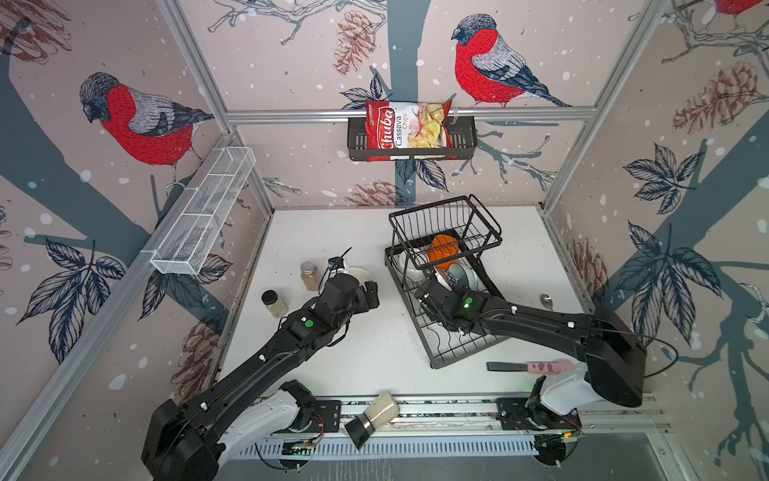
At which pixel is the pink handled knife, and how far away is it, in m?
(546, 366), 0.799 m
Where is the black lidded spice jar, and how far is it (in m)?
(269, 296), 0.865 m
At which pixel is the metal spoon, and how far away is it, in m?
(546, 300), 0.945 m
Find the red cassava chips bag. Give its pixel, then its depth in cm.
(388, 124), 87.8 cm
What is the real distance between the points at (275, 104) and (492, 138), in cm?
74.2
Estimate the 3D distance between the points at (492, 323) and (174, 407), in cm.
52.6
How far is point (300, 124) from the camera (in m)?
0.999
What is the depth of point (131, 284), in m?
0.586
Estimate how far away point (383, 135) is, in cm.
88.4
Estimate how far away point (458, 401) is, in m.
0.778
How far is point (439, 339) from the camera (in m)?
0.843
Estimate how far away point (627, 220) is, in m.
0.835
